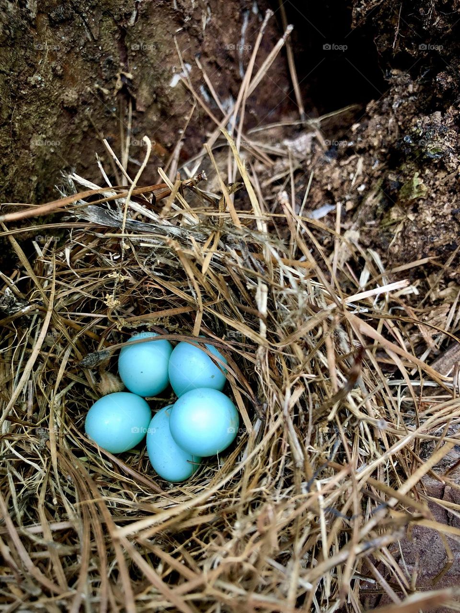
The maximum extent of the pale blue egg at (168, 450) is roughly 2 centimeters.
From the viewpoint of this photo, the pale blue egg at (168, 450) is 17 centimeters away.
